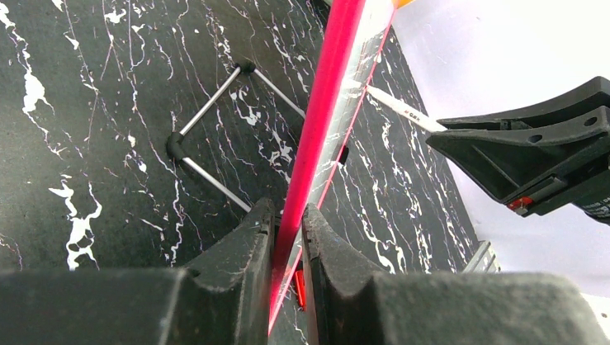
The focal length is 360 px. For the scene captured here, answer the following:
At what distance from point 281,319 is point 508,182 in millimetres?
225

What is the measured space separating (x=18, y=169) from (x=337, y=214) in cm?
31.1

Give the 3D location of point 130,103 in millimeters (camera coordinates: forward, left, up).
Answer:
(272, 137, 54)

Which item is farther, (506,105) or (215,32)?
(506,105)

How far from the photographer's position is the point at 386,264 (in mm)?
475

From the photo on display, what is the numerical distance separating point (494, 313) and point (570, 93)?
0.995 ft

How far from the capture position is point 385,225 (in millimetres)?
504

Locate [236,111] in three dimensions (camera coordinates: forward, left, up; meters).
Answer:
(0.356, 0.069, 0.062)

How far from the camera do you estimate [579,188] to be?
0.832ft

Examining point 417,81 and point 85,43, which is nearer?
point 85,43

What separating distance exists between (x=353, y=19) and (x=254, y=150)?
0.290m

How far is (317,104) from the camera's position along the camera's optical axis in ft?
0.283

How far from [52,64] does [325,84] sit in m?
0.243

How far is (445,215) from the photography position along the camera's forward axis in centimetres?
67.8

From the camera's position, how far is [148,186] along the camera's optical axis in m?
0.263

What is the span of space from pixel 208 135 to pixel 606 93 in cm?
30.3

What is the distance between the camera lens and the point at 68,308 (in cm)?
3.2

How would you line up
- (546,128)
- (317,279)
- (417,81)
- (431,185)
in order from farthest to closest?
(417,81) → (431,185) → (546,128) → (317,279)

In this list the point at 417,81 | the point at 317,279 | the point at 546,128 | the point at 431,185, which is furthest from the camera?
the point at 417,81

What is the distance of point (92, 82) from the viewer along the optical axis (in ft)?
0.837

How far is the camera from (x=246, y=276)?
0.241 feet

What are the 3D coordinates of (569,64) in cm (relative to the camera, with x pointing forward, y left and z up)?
(64.9, -47.6, 19.4)
